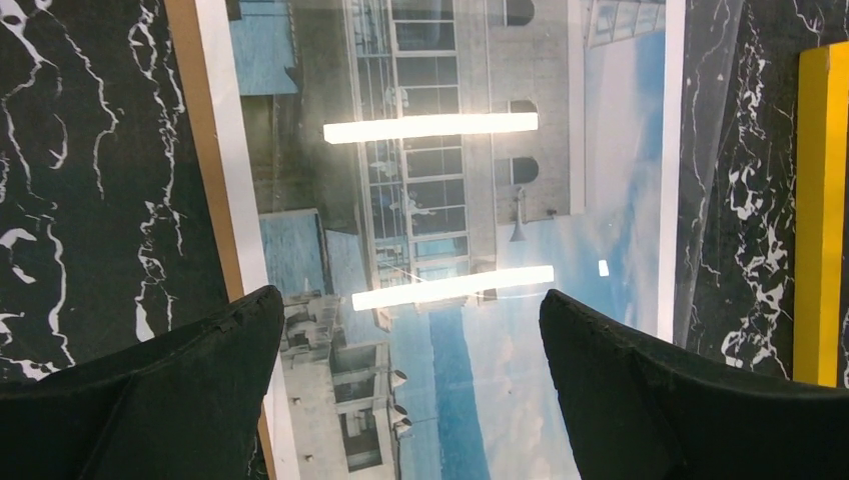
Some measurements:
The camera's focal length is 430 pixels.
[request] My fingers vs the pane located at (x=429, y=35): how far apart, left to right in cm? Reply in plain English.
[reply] Just about 0.9 centimetres to the right.
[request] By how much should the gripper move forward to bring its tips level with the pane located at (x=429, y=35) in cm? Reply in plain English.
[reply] Estimated 17.1 centimetres.
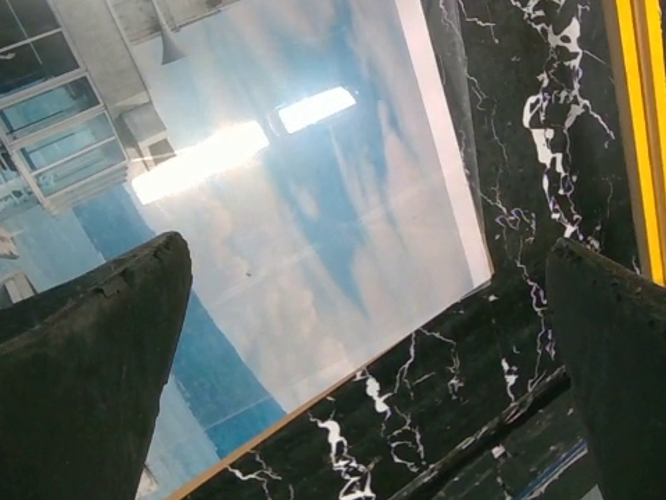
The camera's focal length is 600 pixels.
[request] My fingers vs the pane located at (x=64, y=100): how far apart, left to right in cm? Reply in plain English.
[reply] Just about 12.1 centimetres to the left.
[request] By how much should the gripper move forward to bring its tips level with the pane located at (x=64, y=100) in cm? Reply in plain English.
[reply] Estimated 9.1 centimetres.
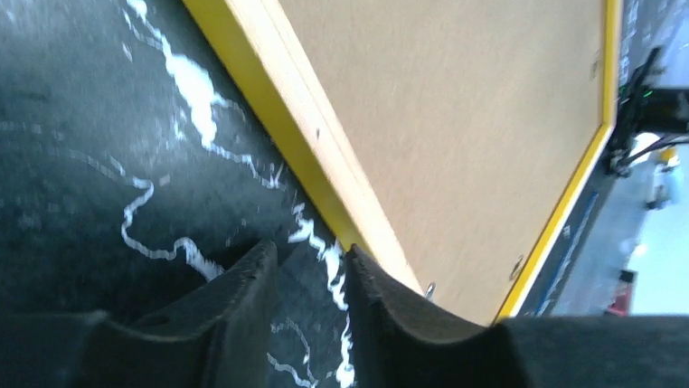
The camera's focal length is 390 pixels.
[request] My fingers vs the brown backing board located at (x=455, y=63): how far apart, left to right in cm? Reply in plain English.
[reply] Just about 7.3 centimetres to the right.
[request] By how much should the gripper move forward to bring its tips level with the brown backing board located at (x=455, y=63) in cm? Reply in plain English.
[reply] Estimated 9.5 centimetres.
